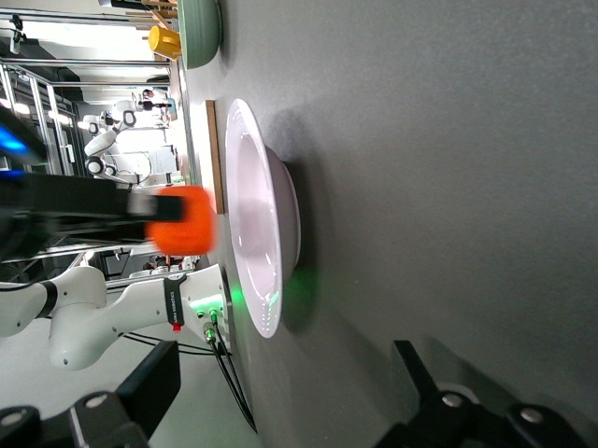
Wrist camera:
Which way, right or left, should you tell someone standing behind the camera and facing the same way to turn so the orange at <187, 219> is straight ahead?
left

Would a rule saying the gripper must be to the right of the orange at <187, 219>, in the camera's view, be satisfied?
yes

